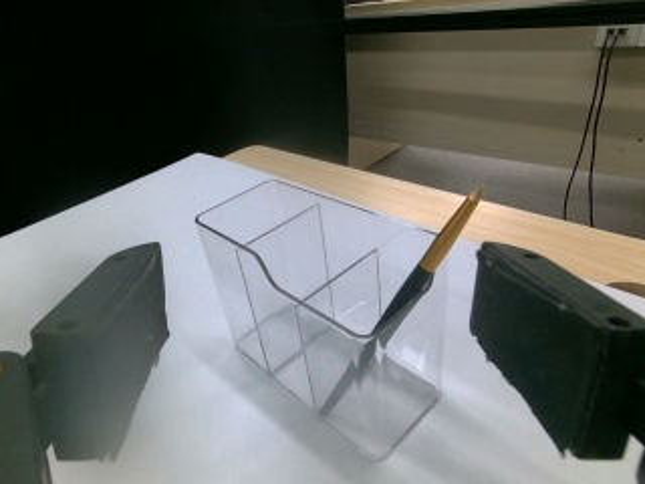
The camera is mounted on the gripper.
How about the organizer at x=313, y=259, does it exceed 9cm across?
Yes
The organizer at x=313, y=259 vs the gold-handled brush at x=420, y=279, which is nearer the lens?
The gold-handled brush
